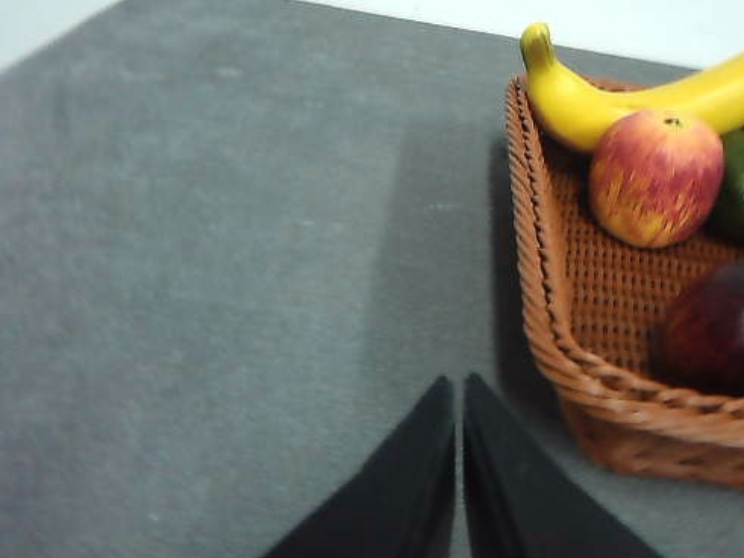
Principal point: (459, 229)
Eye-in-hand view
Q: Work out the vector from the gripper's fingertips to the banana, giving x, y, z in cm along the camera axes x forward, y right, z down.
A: [29.6, 13.1, -11.3]
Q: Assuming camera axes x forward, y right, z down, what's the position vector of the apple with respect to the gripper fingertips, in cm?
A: [22.7, 9.9, -5.7]
